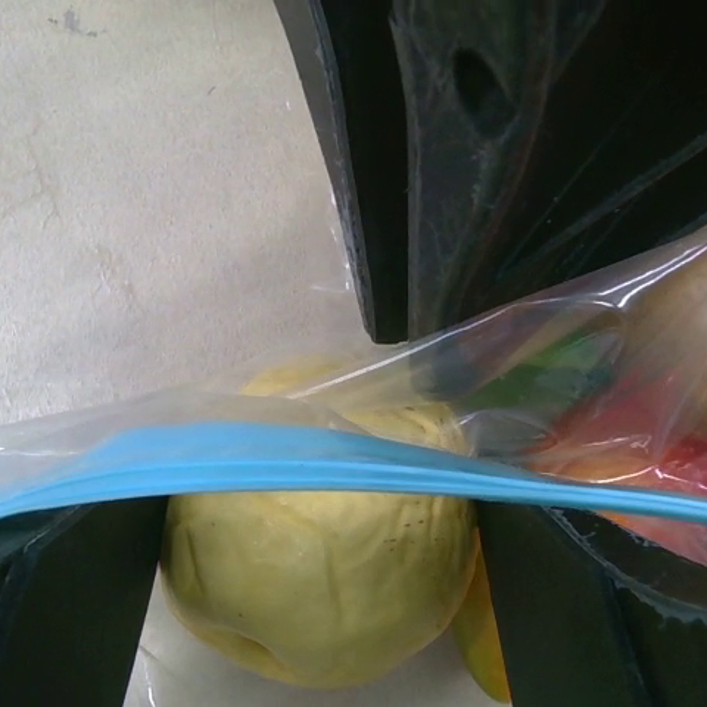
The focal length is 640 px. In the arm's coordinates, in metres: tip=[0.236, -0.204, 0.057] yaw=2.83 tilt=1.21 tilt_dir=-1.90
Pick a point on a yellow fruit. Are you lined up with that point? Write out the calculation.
Yellow fruit: at (318, 591)
Where the gripper would land if lowered vertically: (323, 493)
Error right in the image ≈ 0.000 m
Error up in the image ≈ -0.028 m
Image right, in the arm's axes = (cos(yaw), sin(yaw)) = (cos(2.83), sin(2.83)) = (-0.952, 0.307)
Image up, in the arm's axes = (-sin(yaw), cos(yaw)) = (-0.307, -0.952)
Move = error right * image right + error up * image up = 0.000 * (-0.952, 0.307) + (-0.028) * (-0.307, -0.952) = (0.009, 0.027) m
Target = tip + move = (0.236, -0.204) + (0.009, 0.027) = (0.245, -0.177) m
Distance to move = sqrt(0.009^2 + 0.027^2) = 0.028 m
Lined up (within 0.02 m)? 0.028 >= 0.02, so no
